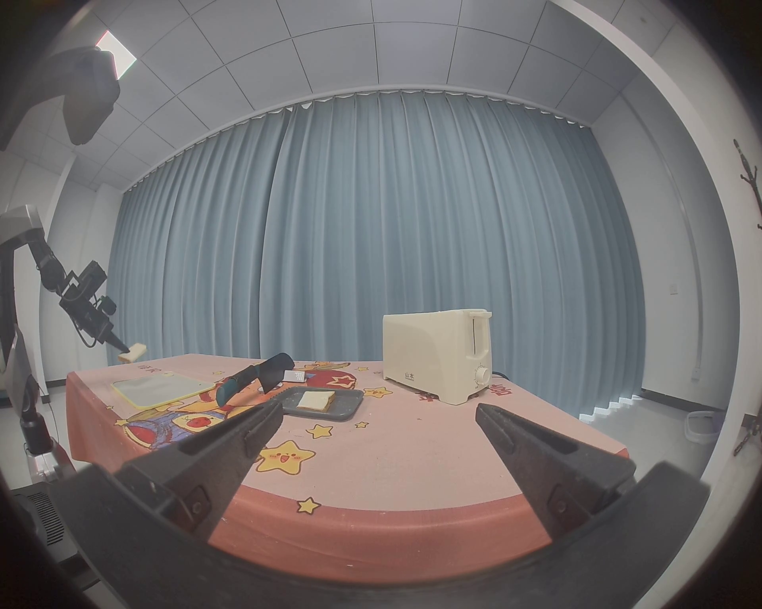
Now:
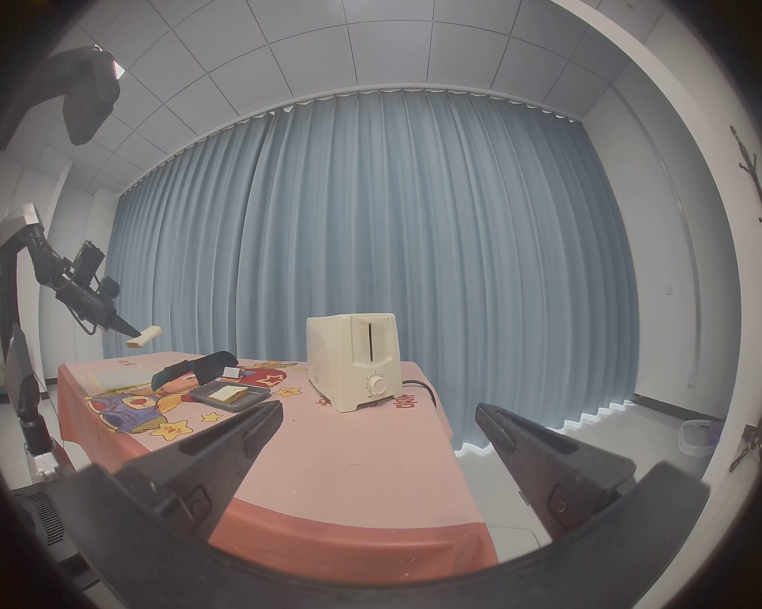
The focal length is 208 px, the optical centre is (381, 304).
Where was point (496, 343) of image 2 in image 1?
[520, 340]
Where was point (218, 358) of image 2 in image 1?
[279, 361]
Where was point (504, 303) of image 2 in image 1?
[527, 302]
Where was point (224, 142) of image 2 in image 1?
[238, 138]
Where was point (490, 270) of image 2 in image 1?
[514, 270]
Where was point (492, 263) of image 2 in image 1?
[516, 263]
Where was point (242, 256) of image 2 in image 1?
[265, 254]
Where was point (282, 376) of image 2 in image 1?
[350, 377]
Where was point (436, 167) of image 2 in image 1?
[461, 170]
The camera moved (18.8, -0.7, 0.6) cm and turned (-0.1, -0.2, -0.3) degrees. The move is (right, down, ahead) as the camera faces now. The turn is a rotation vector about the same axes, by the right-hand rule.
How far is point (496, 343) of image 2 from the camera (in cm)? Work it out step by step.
In image 1: (520, 340)
Lens distortion: too large to triangulate
Depth ≈ 113.5 cm
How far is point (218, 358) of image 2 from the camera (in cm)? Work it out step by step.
In image 1: (279, 361)
Lens distortion: too large to triangulate
Depth ≈ 45.6 cm
